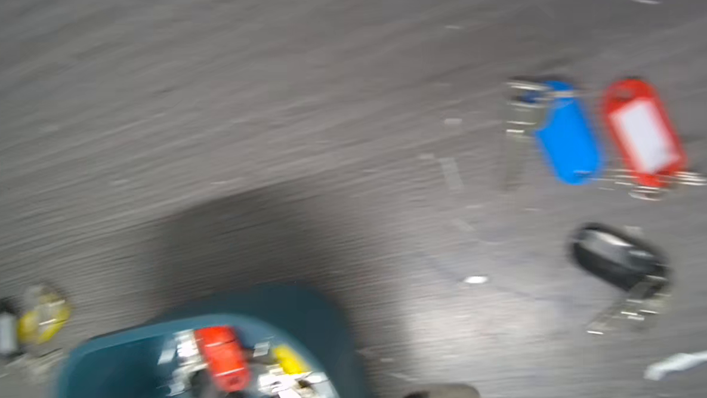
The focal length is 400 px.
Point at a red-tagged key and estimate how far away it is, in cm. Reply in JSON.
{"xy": [641, 130], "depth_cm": 18.2}
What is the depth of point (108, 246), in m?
0.273
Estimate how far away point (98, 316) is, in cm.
29.1
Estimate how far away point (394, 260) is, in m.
0.229
